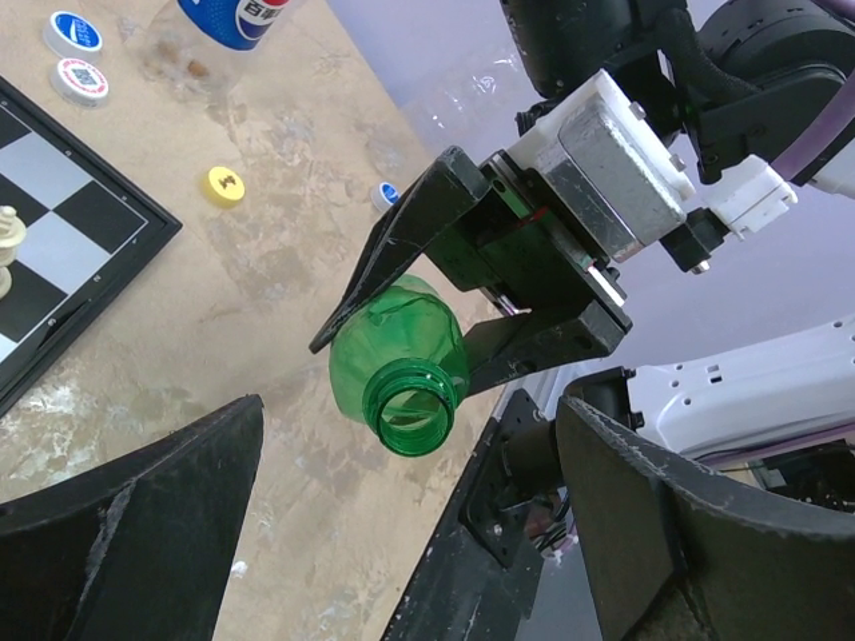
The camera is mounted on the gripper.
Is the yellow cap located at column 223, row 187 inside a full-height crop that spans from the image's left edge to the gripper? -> Yes.
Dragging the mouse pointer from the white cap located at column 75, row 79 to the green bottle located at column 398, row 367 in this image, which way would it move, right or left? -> Right.
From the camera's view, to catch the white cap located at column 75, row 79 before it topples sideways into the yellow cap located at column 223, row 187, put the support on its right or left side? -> Right.
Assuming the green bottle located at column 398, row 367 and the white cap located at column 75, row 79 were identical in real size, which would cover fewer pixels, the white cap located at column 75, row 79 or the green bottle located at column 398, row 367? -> The white cap.
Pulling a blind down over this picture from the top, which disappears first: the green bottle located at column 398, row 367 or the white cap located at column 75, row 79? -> The white cap.
